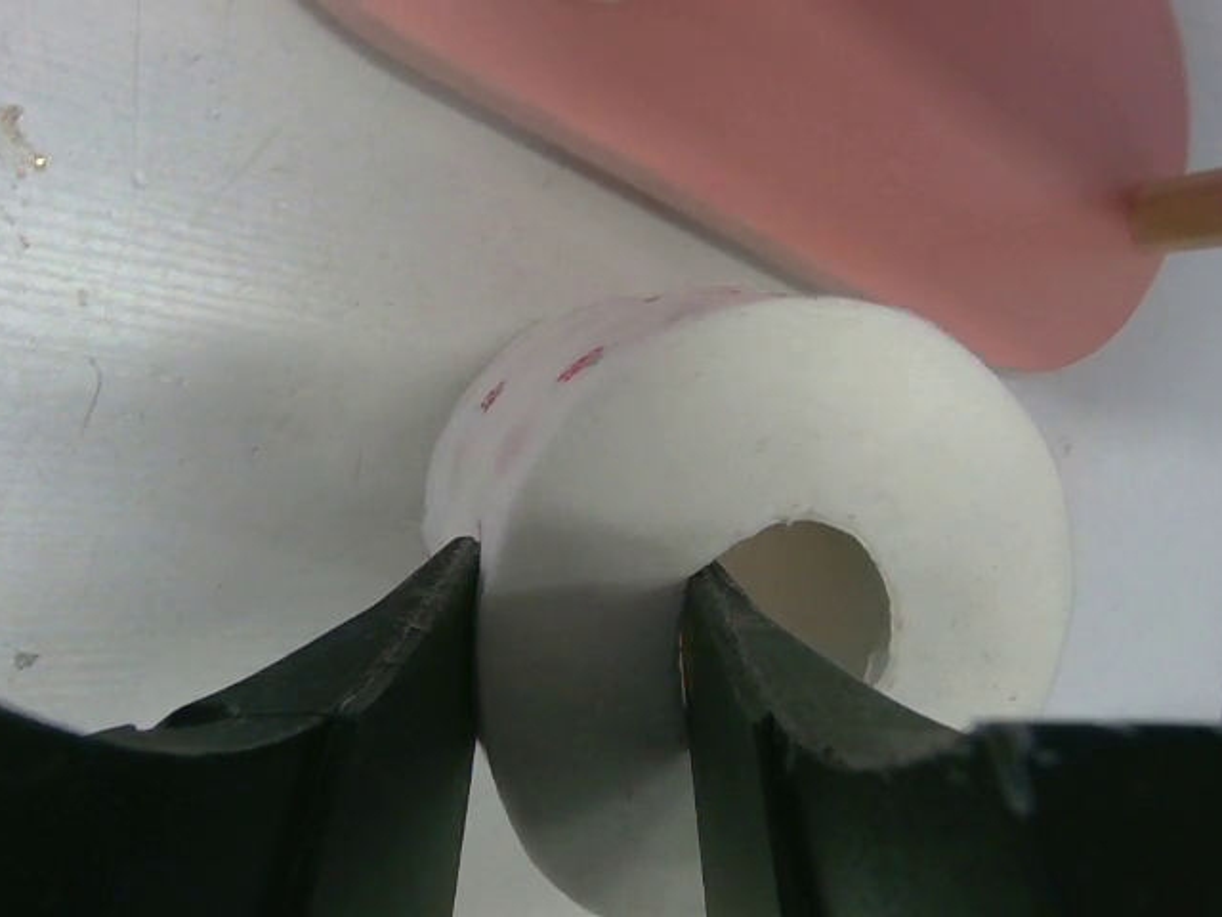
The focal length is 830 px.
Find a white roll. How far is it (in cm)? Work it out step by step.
Location: (688, 421)
Endpoints: (479, 703), (1003, 388)
Span in pixels = √((1003 - 479)² + (703 - 388)²) = 611 px
Real span ≈ 9.4 cm
Distance from the camera = focal length · real span / span in pixels = 830 · 9.4 / 611 = 12.8 cm
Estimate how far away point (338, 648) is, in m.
0.094
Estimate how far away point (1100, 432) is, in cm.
38.5
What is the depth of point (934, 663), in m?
0.139
